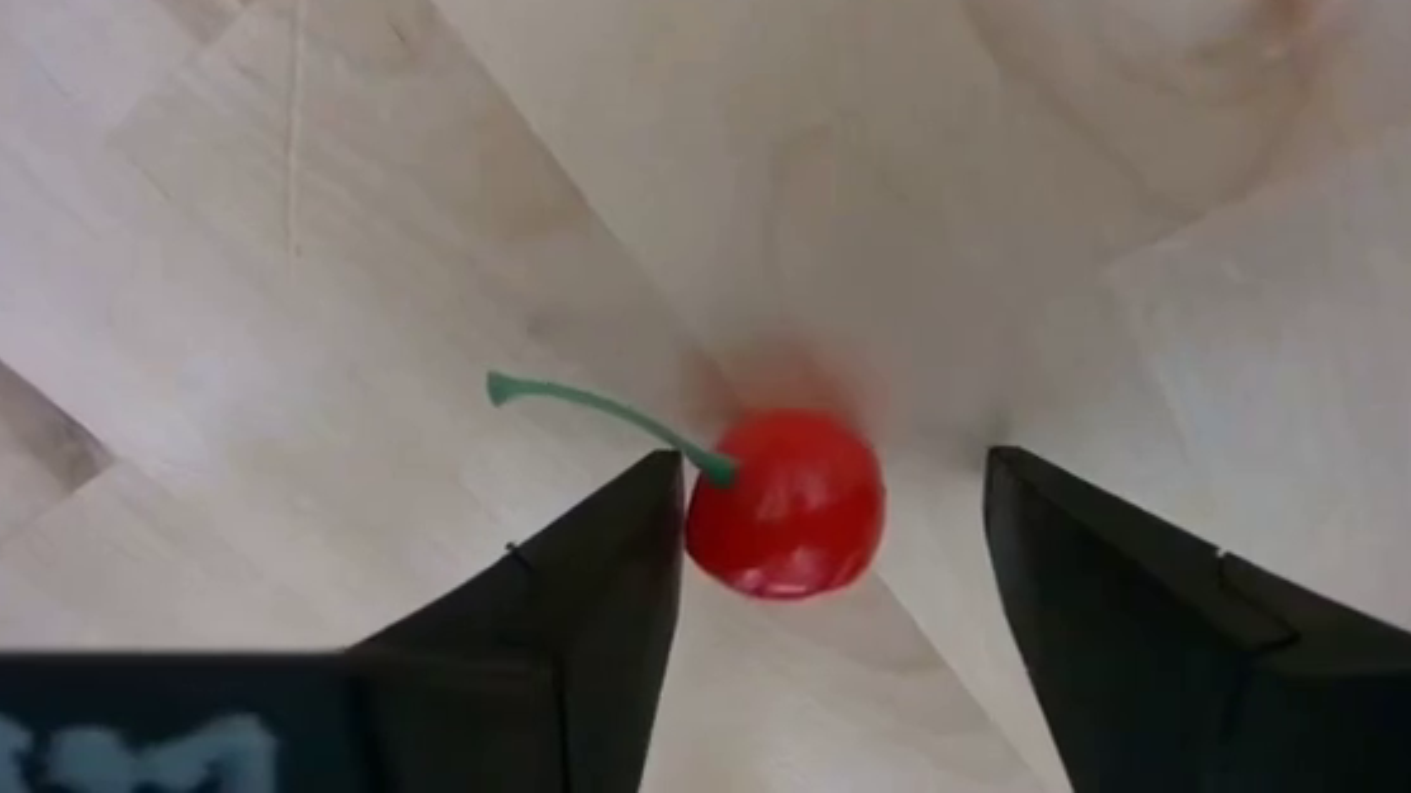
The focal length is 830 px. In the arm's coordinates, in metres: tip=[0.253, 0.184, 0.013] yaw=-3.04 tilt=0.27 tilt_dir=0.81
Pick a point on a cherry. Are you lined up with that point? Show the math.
Cherry: at (784, 505)
Where the gripper would land: (838, 484)
Gap right in the image ~ -0.006 m
Gap up in the image ~ -0.001 m
Image right, in the arm's axes = (cos(yaw), sin(yaw)) = (cos(-3.04), sin(-3.04)) = (-0.995, -0.101)
Image up, in the arm's axes = (-sin(yaw), cos(yaw)) = (0.101, -0.995)
Move = gap right * image right + gap up * image up = -0.006 * (-0.995, -0.101) + (-0.001) * (0.101, -0.995) = (0.006, 0.002) m
Goal = tip + move = (0.253, 0.184) + (0.006, 0.002) = (0.259, 0.186) m
Length of the move = sqrt(0.006**2 + 0.002**2) = 0.006 m
Lined up (within 0.02 m)? 0.006 < 0.02, so yes
